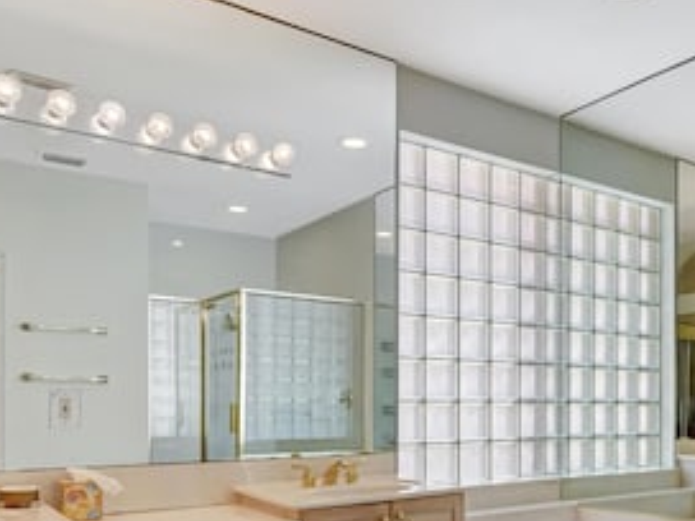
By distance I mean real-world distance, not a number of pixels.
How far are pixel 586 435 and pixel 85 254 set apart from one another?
7.75 feet

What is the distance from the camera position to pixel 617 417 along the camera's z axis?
329 centimetres

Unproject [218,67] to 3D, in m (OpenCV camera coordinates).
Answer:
(-0.46, -0.71, 3.01)

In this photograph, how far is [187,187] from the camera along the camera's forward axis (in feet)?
9.50

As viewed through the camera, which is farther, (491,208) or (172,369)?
(491,208)

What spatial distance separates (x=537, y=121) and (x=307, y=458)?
6.59ft

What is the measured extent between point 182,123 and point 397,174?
2.97 feet

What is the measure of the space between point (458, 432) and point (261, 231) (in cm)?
127

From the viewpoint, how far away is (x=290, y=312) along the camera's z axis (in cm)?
297

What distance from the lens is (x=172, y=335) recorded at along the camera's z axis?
8.90 feet

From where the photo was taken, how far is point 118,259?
271 centimetres

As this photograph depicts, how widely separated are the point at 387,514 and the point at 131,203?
145 cm

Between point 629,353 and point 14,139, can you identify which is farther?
point 629,353

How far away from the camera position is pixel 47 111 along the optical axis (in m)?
2.72

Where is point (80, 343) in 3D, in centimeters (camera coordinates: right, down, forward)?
(-89, 30, 260)

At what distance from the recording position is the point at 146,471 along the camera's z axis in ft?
8.62

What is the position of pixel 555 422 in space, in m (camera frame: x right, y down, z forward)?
(1.05, 0.82, 3.42)

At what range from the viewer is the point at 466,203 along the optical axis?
3.43 metres

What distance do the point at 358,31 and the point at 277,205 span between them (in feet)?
2.47

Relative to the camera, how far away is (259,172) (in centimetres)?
304
